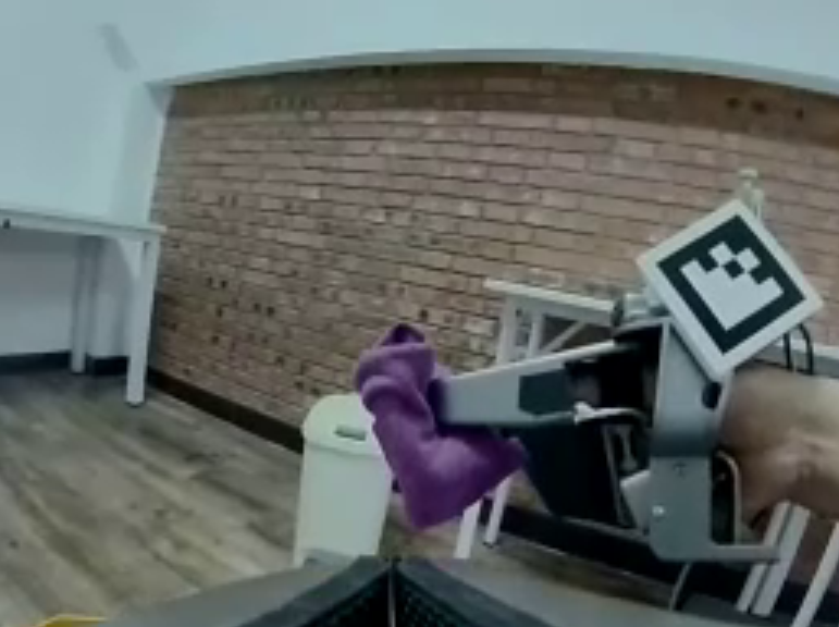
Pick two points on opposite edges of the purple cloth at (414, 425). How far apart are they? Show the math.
Actual size ≈ 8.9 cm
Opposite edges: (359, 361), (476, 497)
Size in pixels = √((476 − 359)² + (497 − 361)²) = 179 px
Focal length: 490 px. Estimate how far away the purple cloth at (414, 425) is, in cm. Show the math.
Depth = focal length × actual size / size in pixels = 490 × 8.9 / 179 = 24.4 cm
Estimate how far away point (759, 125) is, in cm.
111.3
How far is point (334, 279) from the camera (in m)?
1.731
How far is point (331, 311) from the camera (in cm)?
173.6
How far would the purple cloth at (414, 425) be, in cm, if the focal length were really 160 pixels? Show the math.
Depth = focal length × actual size / size in pixels = 160 × 8.9 / 179 = 8.0 cm
